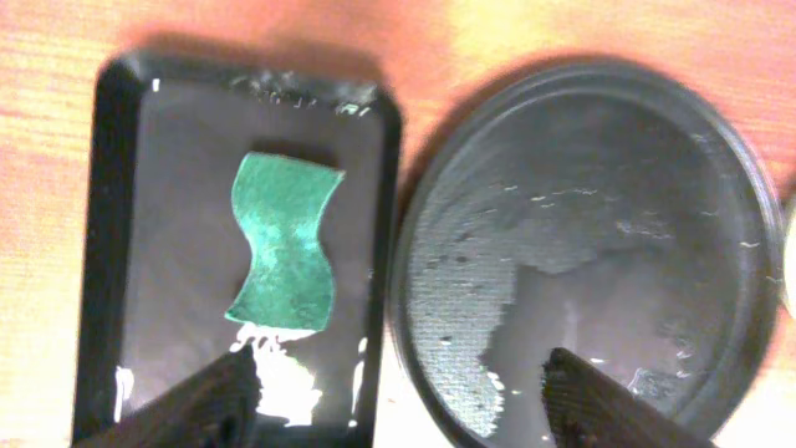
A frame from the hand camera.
**Question:** In the left-right direction, how far is the green sponge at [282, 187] from the fingers?
**Answer:** left by 7.9cm

**Question:** What forward advance puts the fingertips level with the green sponge?
**Answer:** roughly 18.6cm

